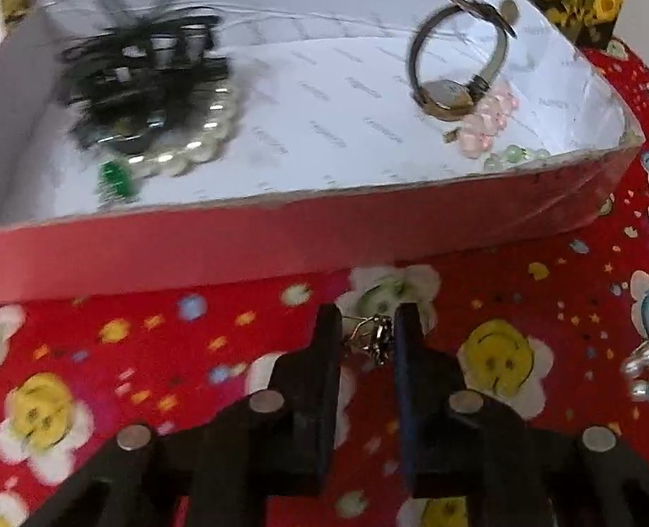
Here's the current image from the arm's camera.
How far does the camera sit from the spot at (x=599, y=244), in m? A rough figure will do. About 0.17 m from the camera.
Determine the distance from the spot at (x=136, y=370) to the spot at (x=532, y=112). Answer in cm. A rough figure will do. Around 23 cm, point to point.
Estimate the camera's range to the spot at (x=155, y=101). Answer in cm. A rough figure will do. The camera is 15 cm from the spot at (x=155, y=101).
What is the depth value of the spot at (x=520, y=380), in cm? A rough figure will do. Estimated at 14 cm.
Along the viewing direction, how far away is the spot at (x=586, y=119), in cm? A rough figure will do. I'd say 17 cm.
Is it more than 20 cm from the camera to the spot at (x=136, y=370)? No
